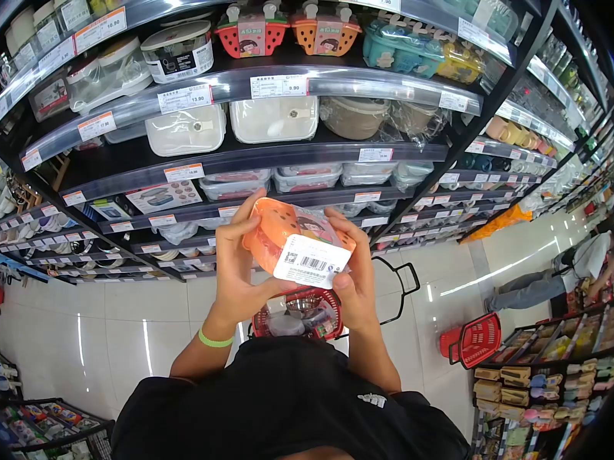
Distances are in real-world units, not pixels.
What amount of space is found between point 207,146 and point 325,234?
374mm

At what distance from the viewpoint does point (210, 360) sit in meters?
0.316

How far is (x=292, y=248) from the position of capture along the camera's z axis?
220 millimetres

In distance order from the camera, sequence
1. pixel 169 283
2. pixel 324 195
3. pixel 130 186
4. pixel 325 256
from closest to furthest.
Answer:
pixel 325 256 → pixel 130 186 → pixel 324 195 → pixel 169 283

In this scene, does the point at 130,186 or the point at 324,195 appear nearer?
the point at 130,186

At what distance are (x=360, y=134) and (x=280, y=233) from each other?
408mm

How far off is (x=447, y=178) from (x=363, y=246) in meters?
0.671

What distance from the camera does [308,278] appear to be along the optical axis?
0.239m

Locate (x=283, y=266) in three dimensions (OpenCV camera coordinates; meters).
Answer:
(-0.022, 0.036, 0.225)

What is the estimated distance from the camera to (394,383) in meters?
0.347

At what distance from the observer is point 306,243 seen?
222 mm

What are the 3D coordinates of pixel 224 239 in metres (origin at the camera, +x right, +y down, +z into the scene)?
(-0.088, 0.011, 0.242)

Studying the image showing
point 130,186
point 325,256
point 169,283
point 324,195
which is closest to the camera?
point 325,256

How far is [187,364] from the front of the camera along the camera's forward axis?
0.314 meters

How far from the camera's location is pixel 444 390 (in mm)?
1319

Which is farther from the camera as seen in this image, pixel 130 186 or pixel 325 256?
pixel 130 186

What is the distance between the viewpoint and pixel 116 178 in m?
0.476

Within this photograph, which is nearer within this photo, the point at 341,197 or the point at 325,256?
the point at 325,256

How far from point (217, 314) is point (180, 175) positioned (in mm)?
354

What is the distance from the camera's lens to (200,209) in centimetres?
69.0

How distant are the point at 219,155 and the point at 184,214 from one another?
0.302 metres

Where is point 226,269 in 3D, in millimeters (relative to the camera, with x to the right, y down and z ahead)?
(-88, 44, 247)

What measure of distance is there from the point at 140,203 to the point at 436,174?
3.103ft
